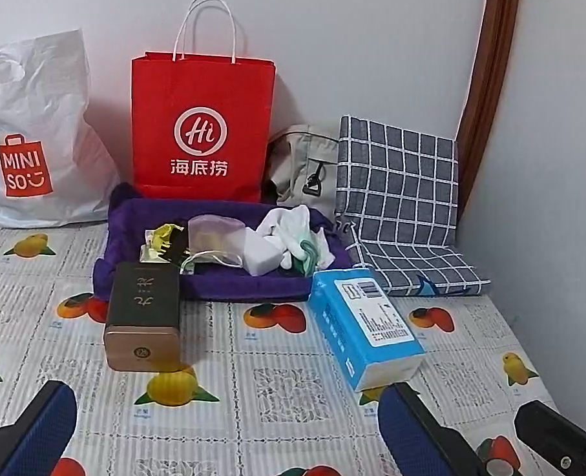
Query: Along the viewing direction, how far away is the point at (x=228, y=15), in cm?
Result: Around 63.3 cm.
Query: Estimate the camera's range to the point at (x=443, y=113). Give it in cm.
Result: The depth is 84.8 cm.
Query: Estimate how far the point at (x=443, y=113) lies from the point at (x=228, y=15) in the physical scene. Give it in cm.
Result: Looks like 51.7 cm.
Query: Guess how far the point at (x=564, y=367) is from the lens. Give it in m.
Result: 0.591 m from the camera.
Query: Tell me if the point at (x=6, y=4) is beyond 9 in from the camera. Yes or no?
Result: Yes.
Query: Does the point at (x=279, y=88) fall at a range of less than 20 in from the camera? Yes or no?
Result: No.
